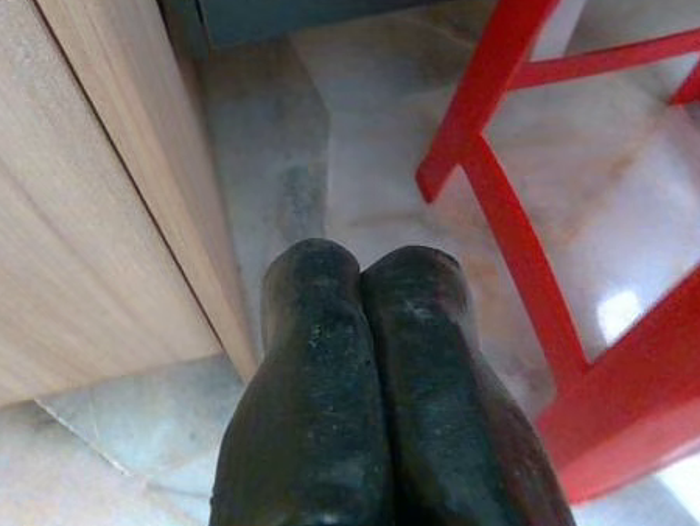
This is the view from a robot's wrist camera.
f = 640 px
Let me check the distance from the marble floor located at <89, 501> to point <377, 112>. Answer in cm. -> They're about 49.2 centimeters apart.
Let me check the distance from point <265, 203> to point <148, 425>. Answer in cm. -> They're about 24.8 centimeters apart.
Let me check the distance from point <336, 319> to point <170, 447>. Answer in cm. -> They're about 52.1 centimeters apart.
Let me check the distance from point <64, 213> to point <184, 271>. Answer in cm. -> They're about 8.8 centimeters apart.
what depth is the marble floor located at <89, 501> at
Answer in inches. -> The camera is 20.8 inches from the marble floor located at <89, 501>.
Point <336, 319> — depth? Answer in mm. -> The camera is 73 millimeters from point <336, 319>.
